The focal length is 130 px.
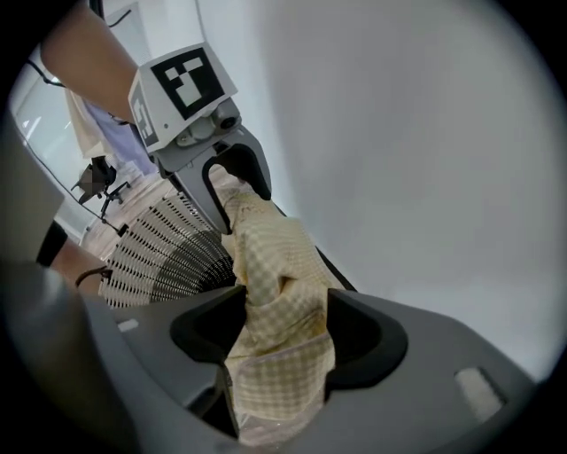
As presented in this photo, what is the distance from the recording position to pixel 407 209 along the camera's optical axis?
14.2 centimetres

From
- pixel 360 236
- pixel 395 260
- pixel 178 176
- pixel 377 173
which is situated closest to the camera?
pixel 178 176

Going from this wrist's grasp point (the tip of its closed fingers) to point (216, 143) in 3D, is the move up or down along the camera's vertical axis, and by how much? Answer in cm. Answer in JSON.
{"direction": "up", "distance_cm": 14.1}

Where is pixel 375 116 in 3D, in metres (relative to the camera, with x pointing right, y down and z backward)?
(0.104, -0.124, -0.113)

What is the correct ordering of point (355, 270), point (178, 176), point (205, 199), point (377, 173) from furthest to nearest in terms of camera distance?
point (355, 270) → point (377, 173) → point (205, 199) → point (178, 176)

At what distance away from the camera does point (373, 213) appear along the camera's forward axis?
7.86 inches

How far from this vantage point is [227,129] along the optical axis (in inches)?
4.58

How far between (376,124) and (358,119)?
0.086 feet

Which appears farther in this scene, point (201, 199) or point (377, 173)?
point (377, 173)

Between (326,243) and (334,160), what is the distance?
265 mm

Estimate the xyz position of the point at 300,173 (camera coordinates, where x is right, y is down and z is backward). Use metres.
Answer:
(0.037, -0.123, -0.318)

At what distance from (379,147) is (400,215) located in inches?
3.84

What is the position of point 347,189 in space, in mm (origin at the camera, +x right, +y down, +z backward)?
(110, -60, -222)

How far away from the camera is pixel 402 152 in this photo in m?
0.112

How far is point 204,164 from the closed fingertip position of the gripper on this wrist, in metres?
0.136

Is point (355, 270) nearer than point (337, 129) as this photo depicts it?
No

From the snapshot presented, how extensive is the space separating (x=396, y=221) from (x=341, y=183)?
0.112 m

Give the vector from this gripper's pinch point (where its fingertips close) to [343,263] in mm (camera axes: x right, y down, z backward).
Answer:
(181, 70, -272)

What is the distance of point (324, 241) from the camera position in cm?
41.0

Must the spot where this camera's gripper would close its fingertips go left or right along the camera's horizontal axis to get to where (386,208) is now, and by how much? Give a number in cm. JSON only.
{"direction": "right", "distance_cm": 15.8}

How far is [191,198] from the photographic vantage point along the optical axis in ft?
0.374

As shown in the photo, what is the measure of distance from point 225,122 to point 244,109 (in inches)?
14.71

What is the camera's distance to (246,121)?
1.293 feet

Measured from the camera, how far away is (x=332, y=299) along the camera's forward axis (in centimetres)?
7.7

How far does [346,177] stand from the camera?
0.209 metres

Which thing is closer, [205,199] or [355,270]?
[205,199]

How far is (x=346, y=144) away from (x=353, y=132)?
0.022m
